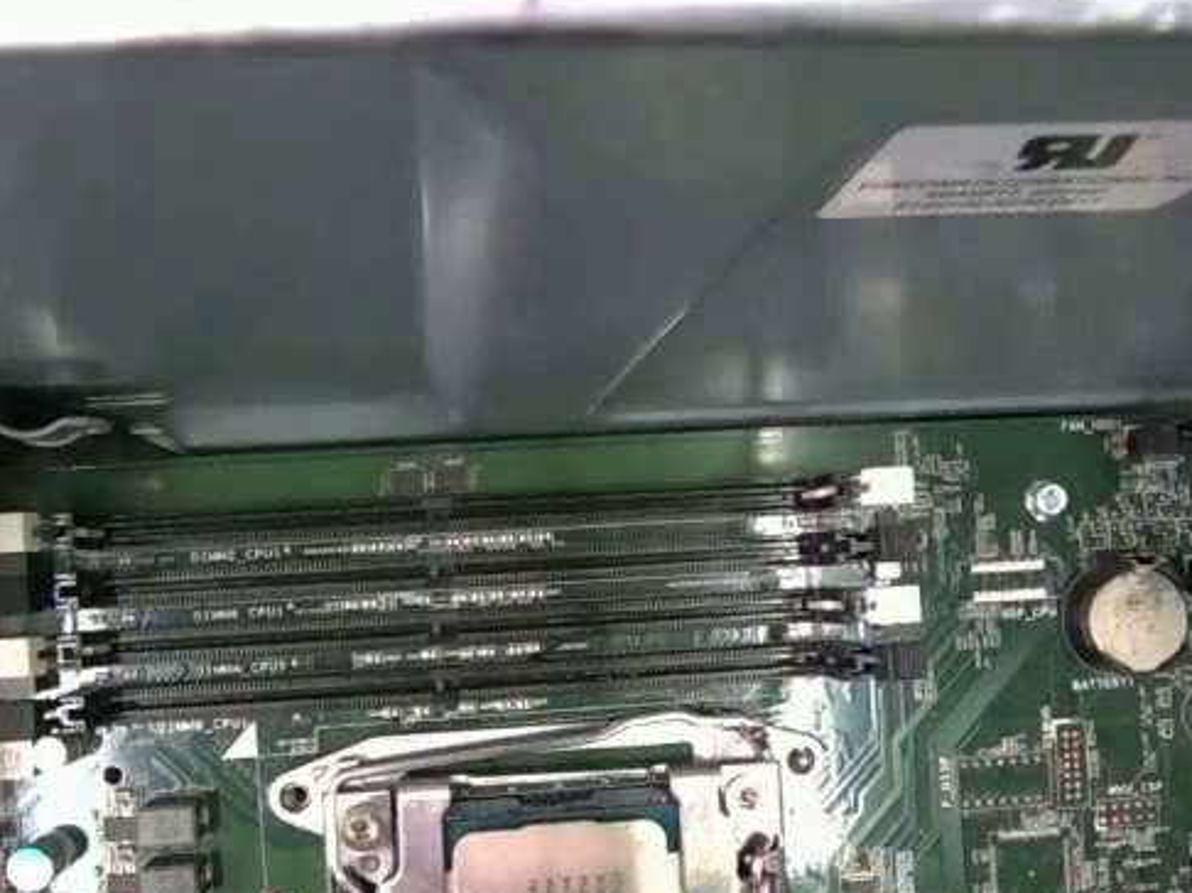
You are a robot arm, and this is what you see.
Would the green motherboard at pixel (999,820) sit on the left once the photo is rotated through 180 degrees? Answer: yes
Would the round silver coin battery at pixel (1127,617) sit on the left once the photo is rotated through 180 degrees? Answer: yes
